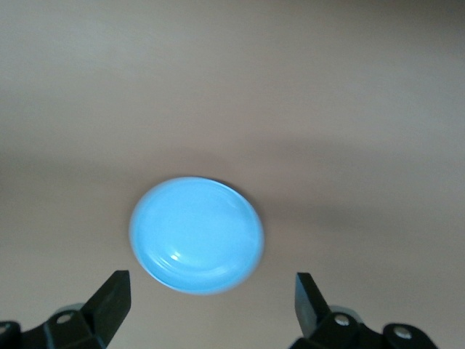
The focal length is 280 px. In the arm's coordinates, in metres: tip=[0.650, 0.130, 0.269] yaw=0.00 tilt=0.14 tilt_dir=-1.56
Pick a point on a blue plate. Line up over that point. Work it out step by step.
Blue plate: pixel (196, 232)
Going straight down, the gripper lands at: (224, 169)
Offset right in the image ≈ -0.047 m
Offset up in the image ≈ -0.103 m
Image right, in the arm's axes = (cos(yaw), sin(yaw)) = (cos(0.00), sin(0.00)) = (1.000, 0.000)
Image up, in the arm's axes = (-sin(yaw), cos(yaw)) = (0.000, 1.000)
Move = offset right × image right + offset up × image up = -0.047 × (1.000, 0.000) + (-0.103) × (0.000, 1.000) = (-0.047, -0.103) m
Goal = tip + move = (0.650, 0.130) + (-0.047, -0.103) = (0.603, 0.027) m
Distance to move = √((-0.047)² + (-0.103)²) = 0.113 m
Already lined up (within 0.02 m)? 0.113 ≥ 0.02, so no
